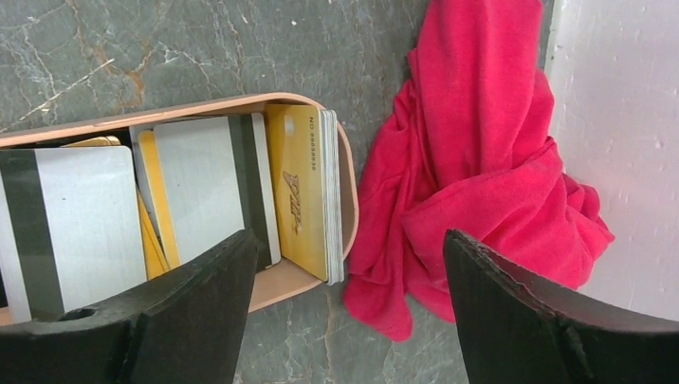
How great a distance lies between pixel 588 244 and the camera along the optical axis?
0.254 meters

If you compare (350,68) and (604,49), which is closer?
(350,68)

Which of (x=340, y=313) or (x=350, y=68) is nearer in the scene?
(x=350, y=68)

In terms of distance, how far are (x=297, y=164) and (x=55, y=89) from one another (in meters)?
0.111

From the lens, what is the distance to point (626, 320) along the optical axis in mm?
66

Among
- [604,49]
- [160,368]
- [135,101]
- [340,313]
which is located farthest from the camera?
[604,49]

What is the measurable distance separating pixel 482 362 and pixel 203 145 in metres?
0.156

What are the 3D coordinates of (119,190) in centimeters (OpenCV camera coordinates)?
(-9.8, -0.1, 18.6)

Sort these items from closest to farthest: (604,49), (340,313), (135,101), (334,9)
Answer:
(135,101) < (334,9) < (340,313) < (604,49)

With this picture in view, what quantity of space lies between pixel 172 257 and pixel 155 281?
0.374ft

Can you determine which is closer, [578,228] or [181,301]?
[181,301]

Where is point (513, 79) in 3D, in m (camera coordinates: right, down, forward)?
(0.098, -0.064, 0.227)

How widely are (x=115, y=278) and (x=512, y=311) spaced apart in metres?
0.178

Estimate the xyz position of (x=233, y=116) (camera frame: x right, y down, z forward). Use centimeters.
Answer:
(-5.3, -3.8, 20.8)

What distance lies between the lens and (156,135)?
7.43 inches

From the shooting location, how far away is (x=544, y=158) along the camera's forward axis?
0.222 meters

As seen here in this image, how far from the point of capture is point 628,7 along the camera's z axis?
11.91 inches

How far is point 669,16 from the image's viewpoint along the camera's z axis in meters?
0.280

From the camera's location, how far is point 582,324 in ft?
0.210

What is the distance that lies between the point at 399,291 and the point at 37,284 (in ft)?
0.622

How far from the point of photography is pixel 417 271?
25.8 centimetres

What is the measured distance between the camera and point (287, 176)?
0.216 metres

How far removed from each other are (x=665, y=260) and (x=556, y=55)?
0.611ft
